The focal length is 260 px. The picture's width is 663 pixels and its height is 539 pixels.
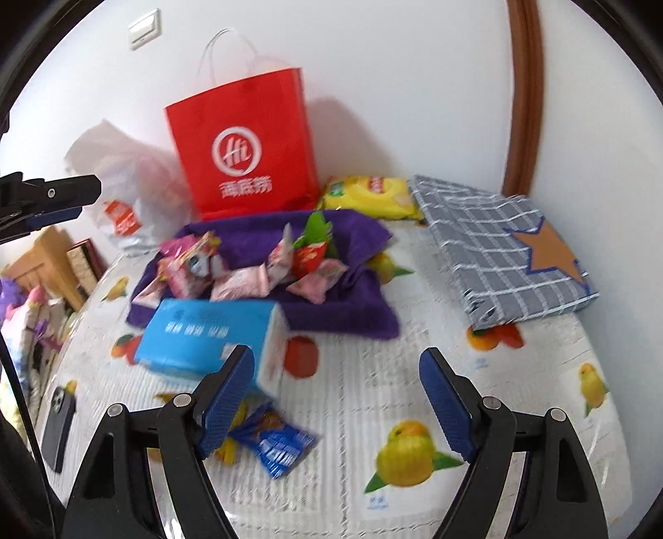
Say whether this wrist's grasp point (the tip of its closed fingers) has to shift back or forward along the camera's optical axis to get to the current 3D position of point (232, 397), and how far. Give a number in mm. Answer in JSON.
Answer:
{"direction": "back", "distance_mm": 46}

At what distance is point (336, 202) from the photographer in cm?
41.7

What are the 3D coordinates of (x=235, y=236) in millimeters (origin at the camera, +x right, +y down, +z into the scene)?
(-181, -81, 426)

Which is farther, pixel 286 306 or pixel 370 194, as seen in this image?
pixel 370 194

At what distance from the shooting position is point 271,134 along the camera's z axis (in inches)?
12.71

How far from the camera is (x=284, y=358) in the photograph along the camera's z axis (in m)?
0.257

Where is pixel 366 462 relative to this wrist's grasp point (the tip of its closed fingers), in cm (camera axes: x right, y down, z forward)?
(2.4, 11.5, 4.6)

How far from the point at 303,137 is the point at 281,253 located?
18.3 centimetres

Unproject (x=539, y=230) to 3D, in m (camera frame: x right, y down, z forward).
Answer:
(0.365, -0.093, 0.347)

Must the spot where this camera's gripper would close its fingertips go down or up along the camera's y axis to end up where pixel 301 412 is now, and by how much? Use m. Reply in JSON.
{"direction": "down", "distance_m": 0.085}

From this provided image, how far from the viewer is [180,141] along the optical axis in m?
0.317

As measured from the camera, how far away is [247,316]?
0.743 feet

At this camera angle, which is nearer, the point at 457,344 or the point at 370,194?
the point at 457,344

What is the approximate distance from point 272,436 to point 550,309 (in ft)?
1.128

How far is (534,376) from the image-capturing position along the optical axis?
0.666 ft

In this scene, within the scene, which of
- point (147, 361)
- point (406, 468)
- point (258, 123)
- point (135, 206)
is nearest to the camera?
point (406, 468)

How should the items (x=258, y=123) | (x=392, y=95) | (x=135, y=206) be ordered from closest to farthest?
1. (x=258, y=123)
2. (x=135, y=206)
3. (x=392, y=95)

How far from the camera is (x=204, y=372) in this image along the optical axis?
191mm

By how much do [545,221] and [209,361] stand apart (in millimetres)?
564

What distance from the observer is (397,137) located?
0.445 meters

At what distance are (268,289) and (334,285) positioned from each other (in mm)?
84

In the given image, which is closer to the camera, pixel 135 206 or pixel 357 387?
pixel 357 387

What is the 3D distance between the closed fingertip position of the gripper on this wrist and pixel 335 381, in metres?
0.123

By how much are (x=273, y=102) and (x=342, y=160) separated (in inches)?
8.58

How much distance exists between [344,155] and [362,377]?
0.420m

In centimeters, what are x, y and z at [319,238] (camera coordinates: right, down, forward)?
(-2.2, -5.7, 33.0)

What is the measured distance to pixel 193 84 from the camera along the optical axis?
33.6 cm
